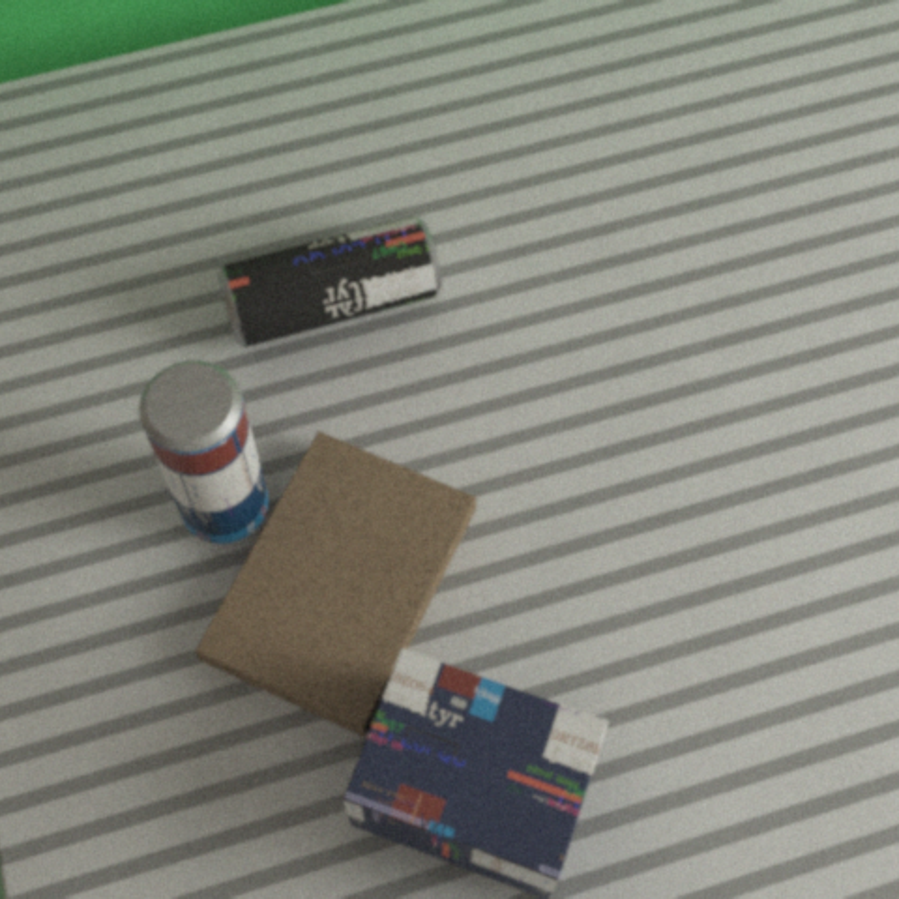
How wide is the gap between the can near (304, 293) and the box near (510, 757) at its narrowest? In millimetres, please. 231 millimetres.
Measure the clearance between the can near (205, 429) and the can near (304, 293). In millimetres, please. 73 millimetres.
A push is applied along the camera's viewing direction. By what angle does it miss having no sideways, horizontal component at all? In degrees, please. 26 deg.
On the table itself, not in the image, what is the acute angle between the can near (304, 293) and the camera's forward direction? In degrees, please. 71 deg.
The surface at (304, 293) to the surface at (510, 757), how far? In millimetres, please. 313 millimetres.
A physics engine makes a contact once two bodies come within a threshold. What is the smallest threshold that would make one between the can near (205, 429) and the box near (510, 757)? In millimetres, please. 129 millimetres.
